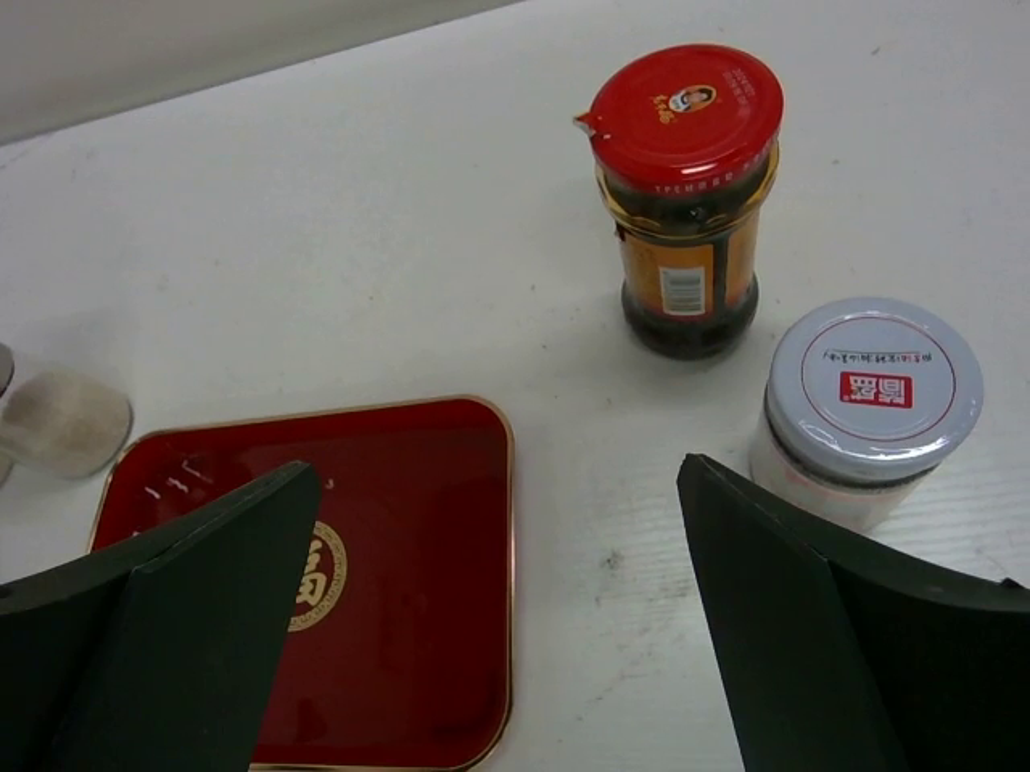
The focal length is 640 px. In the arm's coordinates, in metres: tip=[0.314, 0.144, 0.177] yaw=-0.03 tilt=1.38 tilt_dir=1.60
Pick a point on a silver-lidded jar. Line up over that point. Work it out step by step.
Silver-lidded jar: pixel (869, 394)
Where the gripper would land: (603, 597)
Offset right in the picture: about 0.103 m
Offset up in the picture: about 0.039 m
Picture right, in the arm's axes = (cos(yaw), sin(yaw)) = (cos(-0.03), sin(-0.03)) = (1.000, -0.030)
Picture up, in the arm's axes = (-sin(yaw), cos(yaw)) = (0.030, 1.000)
Move = offset right * picture right + offset up * picture up = 0.103 * (1.000, -0.030) + 0.039 * (0.030, 1.000) = (0.104, 0.036) m
Goal = tip + move = (0.314, 0.144) + (0.104, 0.036) = (0.418, 0.180) m
Distance to move = sqrt(0.104^2 + 0.036^2) = 0.110 m
Lined up to begin with (within 0.02 m)? 0.110 >= 0.02, so no
